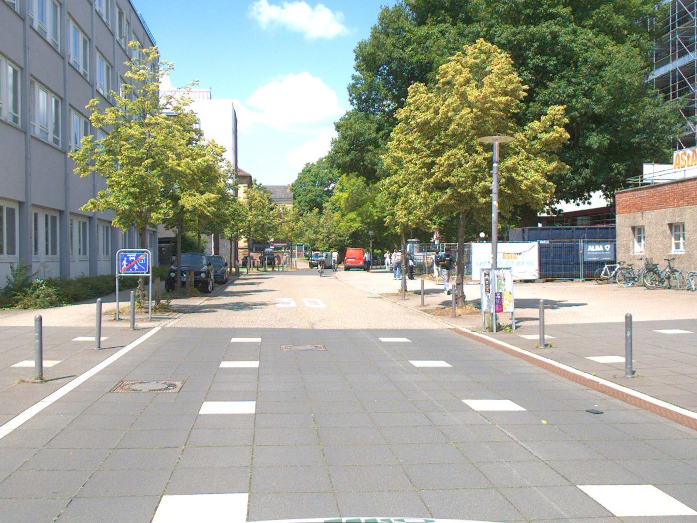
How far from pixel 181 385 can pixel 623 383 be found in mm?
5434

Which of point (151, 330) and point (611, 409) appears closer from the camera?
point (611, 409)

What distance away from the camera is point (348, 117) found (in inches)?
1866

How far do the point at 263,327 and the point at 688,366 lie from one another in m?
8.38

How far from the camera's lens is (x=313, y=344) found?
12.5 m

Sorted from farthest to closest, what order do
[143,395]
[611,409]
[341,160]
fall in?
[341,160]
[143,395]
[611,409]

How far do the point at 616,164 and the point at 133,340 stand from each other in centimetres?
3080

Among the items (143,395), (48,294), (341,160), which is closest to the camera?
(143,395)

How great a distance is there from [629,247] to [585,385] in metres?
25.1

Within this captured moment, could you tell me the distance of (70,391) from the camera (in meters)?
7.89

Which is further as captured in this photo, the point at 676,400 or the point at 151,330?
the point at 151,330

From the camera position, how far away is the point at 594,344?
1233cm

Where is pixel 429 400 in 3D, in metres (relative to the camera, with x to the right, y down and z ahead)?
(0.90, 1.46, 7.82)

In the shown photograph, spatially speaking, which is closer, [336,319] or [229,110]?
[336,319]

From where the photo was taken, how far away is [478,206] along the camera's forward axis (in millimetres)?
17782

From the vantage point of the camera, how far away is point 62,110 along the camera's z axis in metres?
28.1

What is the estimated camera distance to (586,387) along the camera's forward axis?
8.65m

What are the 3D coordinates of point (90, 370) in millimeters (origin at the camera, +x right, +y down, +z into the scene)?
(-3424, 1376, 9319)

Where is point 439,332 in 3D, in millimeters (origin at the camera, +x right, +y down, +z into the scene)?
(1896, 1410, 14732)

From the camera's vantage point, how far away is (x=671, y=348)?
38.4 ft

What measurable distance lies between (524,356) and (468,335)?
3104 mm

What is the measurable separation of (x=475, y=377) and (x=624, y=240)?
25.7m

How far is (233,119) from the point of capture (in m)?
75.8
